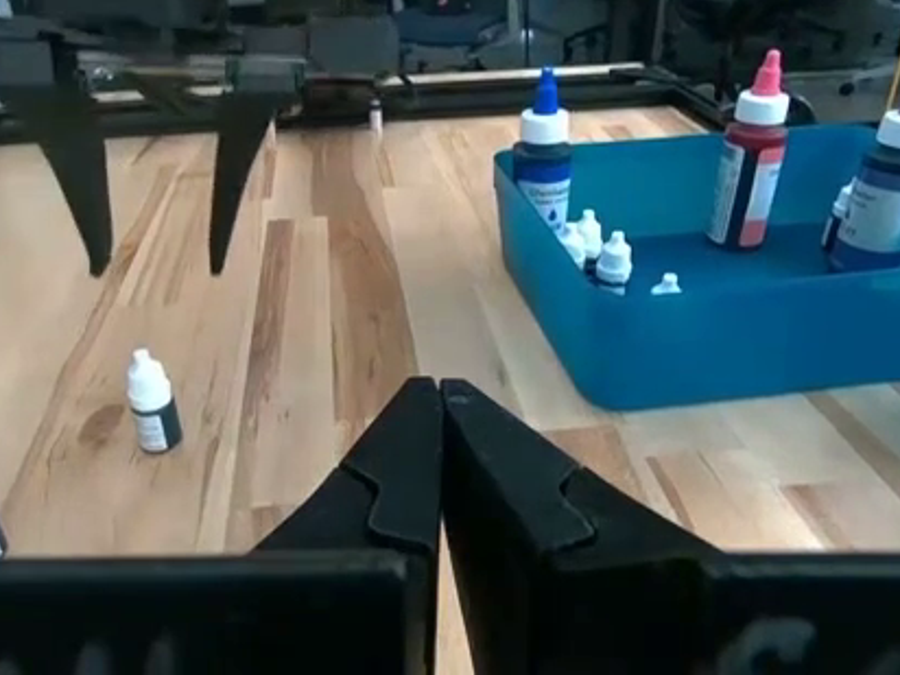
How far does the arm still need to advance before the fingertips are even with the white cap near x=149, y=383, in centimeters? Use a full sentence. For the fingertips to be even with the white cap near x=149, y=383, the arm must advance 17.3 cm.
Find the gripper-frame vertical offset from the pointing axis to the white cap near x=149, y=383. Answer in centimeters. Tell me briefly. You'd move 9.0 cm down.
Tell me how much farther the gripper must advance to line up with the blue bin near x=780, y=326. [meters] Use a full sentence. The approach-axis offset between the TCP and the blue bin near x=780, y=326 is 0.183 m.
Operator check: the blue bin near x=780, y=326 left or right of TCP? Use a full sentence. In the photo, the blue bin near x=780, y=326 is found to the right of the gripper.
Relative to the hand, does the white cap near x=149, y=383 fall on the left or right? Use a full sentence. To line up with the white cap near x=149, y=383, the gripper must shift left.
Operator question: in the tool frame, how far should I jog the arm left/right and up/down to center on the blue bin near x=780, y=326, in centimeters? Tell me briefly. It's 16.4 cm right and 6.8 cm down.
